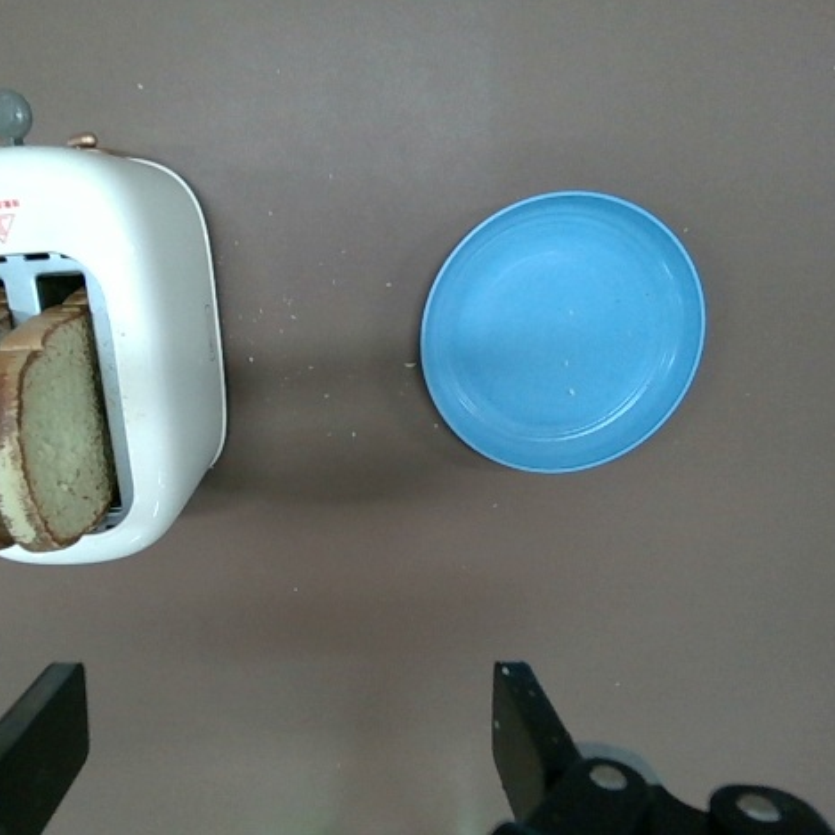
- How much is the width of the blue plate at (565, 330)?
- It's about 20.0 cm across.
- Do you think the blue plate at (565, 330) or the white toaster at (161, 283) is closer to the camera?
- Closer: the white toaster
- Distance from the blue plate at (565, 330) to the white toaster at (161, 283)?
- Straight line: 29.2 cm.
